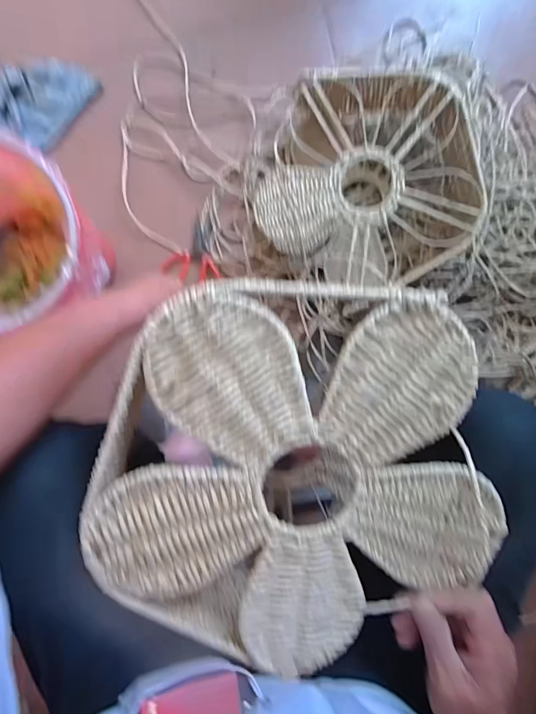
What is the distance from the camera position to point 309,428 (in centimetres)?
31.7

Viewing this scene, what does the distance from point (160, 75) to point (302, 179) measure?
13.78 inches

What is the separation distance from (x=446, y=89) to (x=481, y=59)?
0.757 feet

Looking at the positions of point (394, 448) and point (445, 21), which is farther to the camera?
point (445, 21)

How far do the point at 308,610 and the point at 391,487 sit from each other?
0.134 m

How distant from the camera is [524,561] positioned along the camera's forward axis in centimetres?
36.6

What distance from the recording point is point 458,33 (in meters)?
0.719

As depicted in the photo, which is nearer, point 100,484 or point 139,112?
point 100,484

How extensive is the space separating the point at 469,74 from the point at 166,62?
536 mm

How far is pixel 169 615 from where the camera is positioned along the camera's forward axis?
336mm

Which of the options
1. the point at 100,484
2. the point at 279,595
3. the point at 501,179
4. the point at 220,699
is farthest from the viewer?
the point at 501,179

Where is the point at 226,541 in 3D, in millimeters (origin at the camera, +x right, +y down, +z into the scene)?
(-35, 153, 328)

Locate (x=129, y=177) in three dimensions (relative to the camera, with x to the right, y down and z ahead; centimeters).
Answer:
(-25.7, -33.2, 73.0)

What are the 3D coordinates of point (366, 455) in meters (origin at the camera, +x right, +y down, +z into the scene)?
(0.082, 0.082, 0.327)

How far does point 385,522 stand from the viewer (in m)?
0.339

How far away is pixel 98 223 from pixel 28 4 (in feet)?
1.320

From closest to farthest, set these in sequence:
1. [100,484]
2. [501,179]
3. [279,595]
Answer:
1. [100,484]
2. [279,595]
3. [501,179]

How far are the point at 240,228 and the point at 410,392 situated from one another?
0.534 metres

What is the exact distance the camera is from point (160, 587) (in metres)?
0.327

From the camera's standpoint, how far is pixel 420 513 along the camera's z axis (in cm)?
34.0

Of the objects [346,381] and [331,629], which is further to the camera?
[331,629]

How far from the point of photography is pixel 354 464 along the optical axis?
0.328 metres

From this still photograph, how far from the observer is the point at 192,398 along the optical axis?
30.6 centimetres
